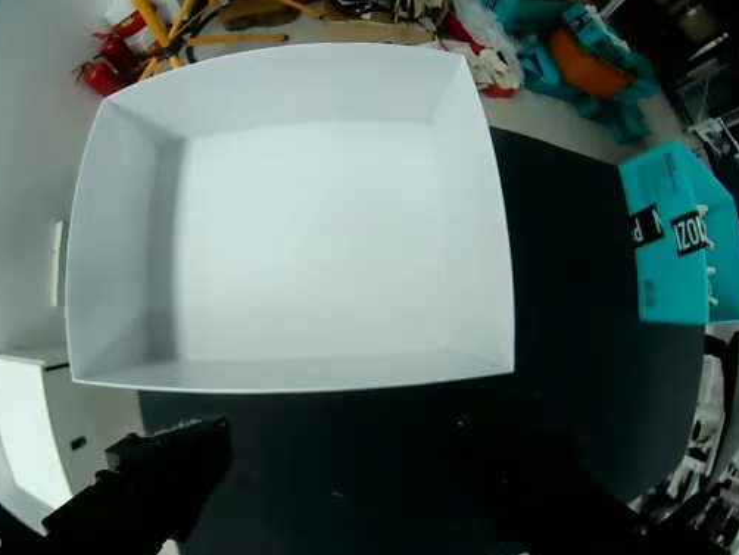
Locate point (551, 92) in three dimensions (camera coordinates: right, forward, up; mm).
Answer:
(476, 597, 491)

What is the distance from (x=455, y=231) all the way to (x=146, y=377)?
0.347 metres

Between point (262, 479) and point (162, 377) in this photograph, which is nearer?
point (162, 377)

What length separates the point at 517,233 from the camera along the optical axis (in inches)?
14.76

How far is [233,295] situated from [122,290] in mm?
138

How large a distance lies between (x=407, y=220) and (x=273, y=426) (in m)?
0.288

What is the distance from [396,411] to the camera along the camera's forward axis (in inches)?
13.19

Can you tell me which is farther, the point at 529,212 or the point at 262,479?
the point at 529,212

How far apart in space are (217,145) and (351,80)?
7.54 inches

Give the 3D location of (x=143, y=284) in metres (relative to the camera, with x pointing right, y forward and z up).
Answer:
(-0.280, 0.315, -0.001)

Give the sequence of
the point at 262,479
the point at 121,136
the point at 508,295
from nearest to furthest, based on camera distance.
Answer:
the point at 508,295
the point at 121,136
the point at 262,479

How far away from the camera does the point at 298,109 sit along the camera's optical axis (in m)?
0.335

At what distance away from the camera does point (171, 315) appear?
322mm

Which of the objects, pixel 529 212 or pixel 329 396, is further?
pixel 529 212

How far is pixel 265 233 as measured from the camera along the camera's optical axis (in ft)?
1.127

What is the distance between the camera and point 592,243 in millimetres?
392

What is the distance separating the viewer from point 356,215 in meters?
0.356

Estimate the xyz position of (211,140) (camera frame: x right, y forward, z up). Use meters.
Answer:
(-0.203, 0.348, 0.190)

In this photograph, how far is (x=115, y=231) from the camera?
0.861 ft

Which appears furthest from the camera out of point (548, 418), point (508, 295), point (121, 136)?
point (548, 418)

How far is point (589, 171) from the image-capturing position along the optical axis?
0.409m

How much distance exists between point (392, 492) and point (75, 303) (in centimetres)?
42.2

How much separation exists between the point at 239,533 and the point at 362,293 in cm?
37.7
